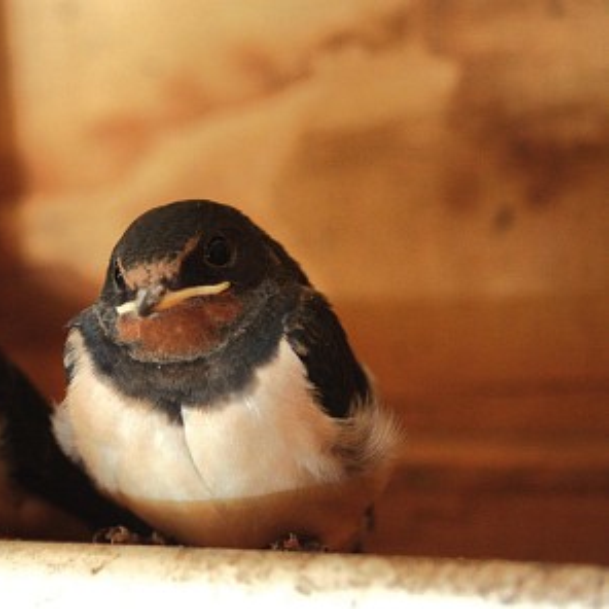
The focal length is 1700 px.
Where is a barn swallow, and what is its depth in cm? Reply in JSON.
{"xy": [223, 389], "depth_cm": 27.7}
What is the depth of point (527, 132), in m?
0.357
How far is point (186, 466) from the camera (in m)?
0.280
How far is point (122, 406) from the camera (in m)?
0.285
